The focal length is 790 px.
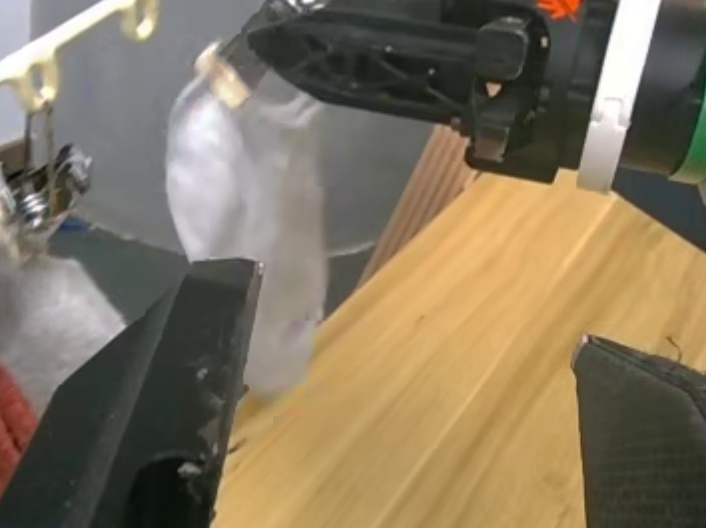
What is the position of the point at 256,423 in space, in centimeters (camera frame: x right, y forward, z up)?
(-5.0, 40.2, -8.3)

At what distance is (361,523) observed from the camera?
378 mm

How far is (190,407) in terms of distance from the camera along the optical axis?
0.221ft

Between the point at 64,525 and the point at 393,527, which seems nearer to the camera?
the point at 64,525

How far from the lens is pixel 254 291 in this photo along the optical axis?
0.302ft

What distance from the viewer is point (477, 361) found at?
0.453 meters

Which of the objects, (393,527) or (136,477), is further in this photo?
(393,527)

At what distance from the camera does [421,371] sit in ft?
1.452

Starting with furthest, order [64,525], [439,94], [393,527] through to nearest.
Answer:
[393,527]
[439,94]
[64,525]

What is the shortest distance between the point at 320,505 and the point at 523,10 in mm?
259

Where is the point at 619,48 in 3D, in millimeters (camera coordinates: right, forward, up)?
(66, 195, 53)

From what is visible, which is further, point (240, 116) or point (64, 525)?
point (240, 116)

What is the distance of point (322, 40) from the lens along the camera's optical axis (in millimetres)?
218

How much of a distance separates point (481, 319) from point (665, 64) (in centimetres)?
29.1

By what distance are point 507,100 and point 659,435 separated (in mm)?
138

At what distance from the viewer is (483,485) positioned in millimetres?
397

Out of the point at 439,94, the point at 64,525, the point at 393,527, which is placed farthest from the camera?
the point at 393,527

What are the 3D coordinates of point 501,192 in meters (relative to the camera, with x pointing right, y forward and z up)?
(0.105, 0.557, 0.050)

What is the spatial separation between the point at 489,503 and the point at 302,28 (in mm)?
265

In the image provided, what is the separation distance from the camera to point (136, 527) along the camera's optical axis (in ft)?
0.205

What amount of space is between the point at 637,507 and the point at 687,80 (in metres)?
0.147

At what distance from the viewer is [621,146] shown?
0.202 meters
